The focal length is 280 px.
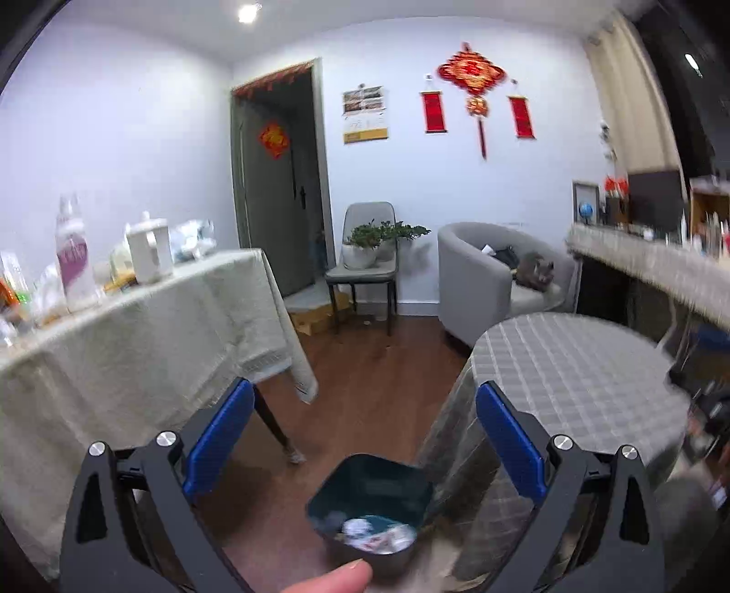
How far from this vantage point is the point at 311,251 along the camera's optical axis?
303.2 cm

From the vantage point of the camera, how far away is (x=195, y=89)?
1.410 metres

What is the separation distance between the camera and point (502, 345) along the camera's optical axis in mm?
507

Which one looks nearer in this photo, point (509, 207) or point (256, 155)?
point (509, 207)

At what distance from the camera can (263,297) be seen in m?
0.609

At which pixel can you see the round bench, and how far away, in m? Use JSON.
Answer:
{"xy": [580, 374], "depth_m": 0.371}

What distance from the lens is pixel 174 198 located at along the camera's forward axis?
150.6 cm

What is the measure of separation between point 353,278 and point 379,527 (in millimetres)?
1230

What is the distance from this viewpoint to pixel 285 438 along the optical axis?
81.7 cm

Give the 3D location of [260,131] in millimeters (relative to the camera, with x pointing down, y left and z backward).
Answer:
(-1607, 966, -2153)

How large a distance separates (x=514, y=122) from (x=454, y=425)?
75.50 inches

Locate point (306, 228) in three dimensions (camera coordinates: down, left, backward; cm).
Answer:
(-80.2, 61.1, -293.7)

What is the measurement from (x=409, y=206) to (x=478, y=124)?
0.780 meters

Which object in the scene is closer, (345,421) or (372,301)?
(345,421)

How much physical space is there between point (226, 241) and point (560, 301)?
7.948ft

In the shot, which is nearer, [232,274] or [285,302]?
[232,274]

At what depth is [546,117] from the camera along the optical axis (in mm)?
1312

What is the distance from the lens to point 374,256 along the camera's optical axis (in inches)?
66.24
